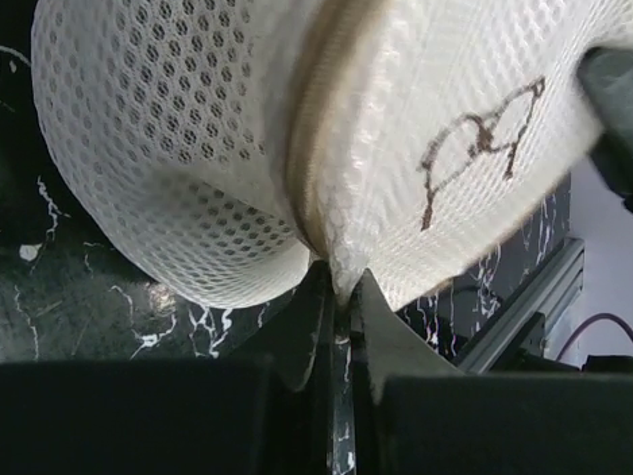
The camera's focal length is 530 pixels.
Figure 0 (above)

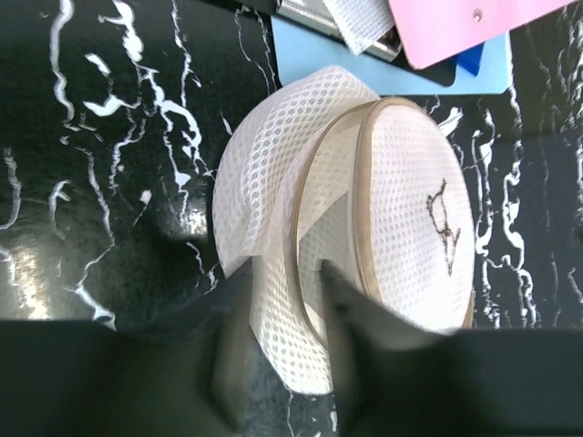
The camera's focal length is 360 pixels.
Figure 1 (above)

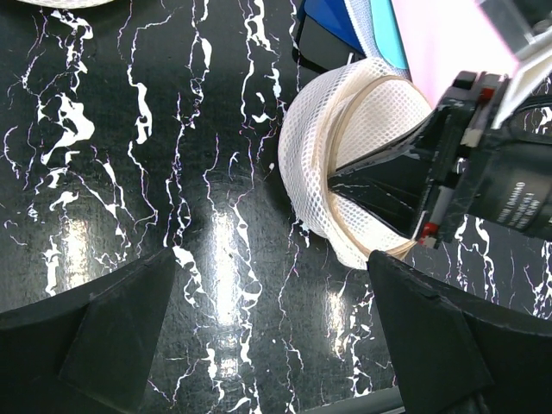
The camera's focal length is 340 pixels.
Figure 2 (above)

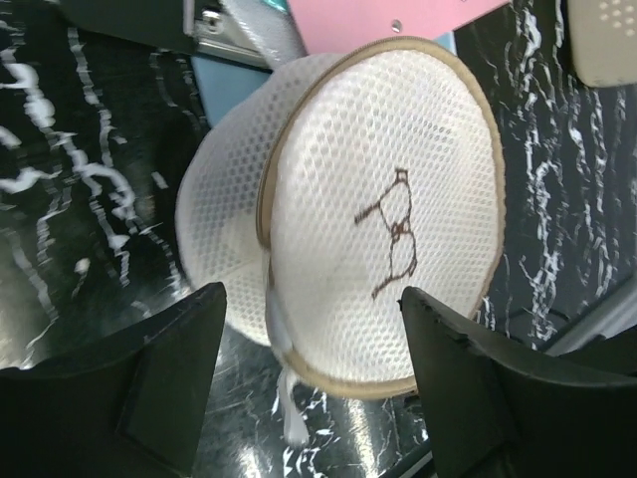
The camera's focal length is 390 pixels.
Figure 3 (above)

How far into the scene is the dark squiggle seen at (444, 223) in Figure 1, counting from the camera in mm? 207mm
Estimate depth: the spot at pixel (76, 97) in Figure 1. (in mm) 169mm
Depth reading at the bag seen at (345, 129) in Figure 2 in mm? 282mm
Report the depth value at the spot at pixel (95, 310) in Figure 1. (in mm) 176mm
